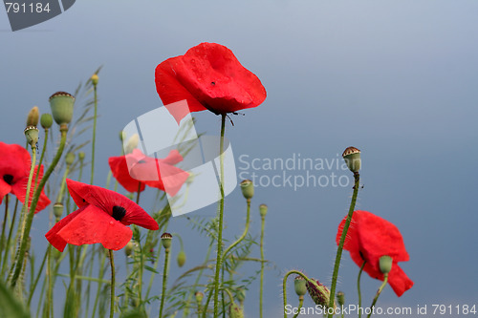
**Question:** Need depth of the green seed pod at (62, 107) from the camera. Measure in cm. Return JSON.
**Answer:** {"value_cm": 40.3}

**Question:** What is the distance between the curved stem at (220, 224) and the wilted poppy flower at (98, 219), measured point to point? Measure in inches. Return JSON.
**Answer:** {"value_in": 3.3}

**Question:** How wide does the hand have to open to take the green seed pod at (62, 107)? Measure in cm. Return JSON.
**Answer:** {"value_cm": 1.1}

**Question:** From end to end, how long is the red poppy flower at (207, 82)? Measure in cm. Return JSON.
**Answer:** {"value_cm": 7.3}

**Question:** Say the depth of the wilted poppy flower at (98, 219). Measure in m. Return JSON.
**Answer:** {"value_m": 0.480}

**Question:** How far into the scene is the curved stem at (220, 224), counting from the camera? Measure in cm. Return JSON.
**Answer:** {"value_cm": 45.0}

